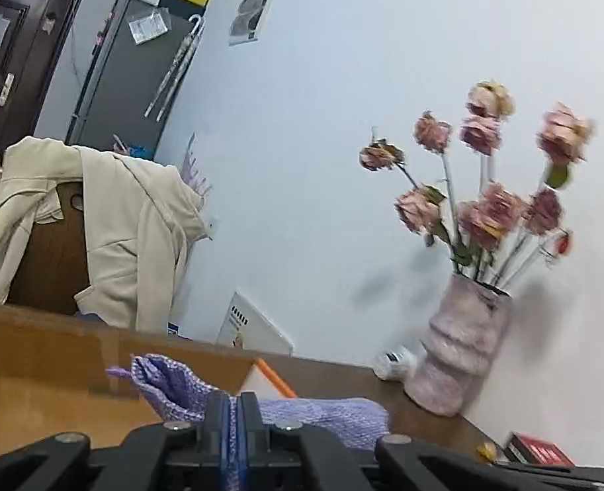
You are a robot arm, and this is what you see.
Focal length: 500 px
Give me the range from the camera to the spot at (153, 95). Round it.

9 feet

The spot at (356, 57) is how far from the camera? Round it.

5 feet

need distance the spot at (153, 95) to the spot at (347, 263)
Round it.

7 feet

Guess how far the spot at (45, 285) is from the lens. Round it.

3 feet

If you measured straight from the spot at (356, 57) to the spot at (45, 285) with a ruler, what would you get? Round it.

4 feet

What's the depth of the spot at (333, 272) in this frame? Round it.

4 feet

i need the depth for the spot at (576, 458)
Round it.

2 feet

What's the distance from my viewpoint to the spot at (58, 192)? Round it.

3 feet

